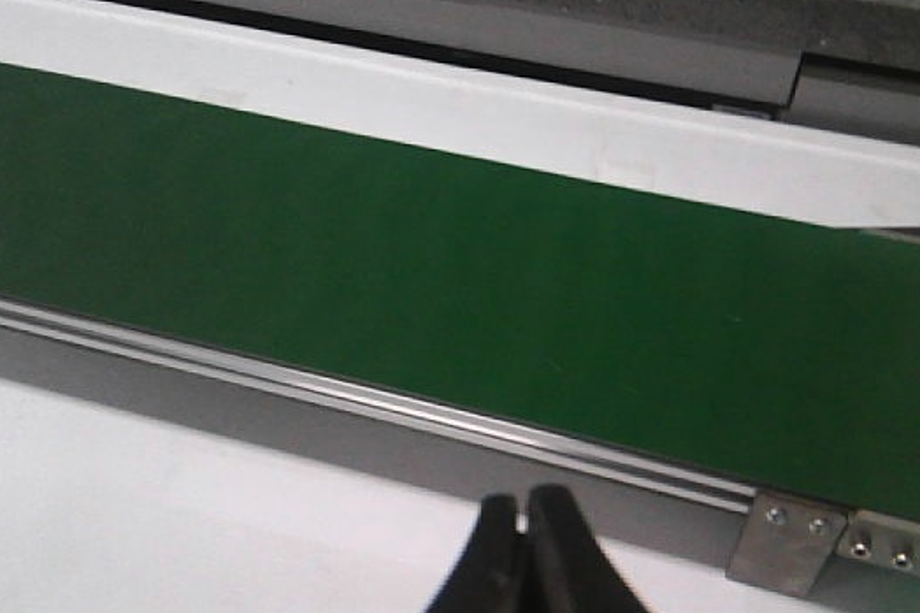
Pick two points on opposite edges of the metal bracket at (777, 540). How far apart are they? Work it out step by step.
Actual span ≈ 3.4 cm
Edge pixels: (745, 528), (826, 560)
Apparent span = √((826 − 745)² + (560 − 528)²) = 87 px
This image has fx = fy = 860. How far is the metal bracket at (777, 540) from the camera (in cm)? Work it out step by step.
Distance = focal length × actual span / apparent span = 860 × 3.4 / 87 = 33.6 cm
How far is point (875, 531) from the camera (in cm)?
31.5
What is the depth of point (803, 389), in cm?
35.1
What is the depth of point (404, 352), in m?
0.360
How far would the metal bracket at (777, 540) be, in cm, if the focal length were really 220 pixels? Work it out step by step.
Distance = focal length × actual span / apparent span = 220 × 3.4 / 87 = 8.6 cm
